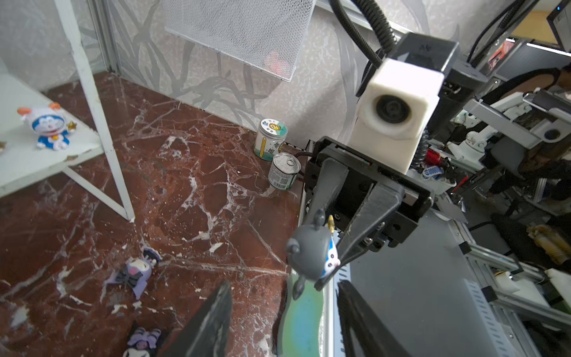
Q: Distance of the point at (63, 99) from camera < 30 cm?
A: no
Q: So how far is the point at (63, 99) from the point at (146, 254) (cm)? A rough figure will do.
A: Around 49 cm, point to point.
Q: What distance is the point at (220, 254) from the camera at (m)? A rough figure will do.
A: Approximately 0.38 m.
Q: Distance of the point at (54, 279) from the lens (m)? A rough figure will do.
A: It's about 0.28 m away.
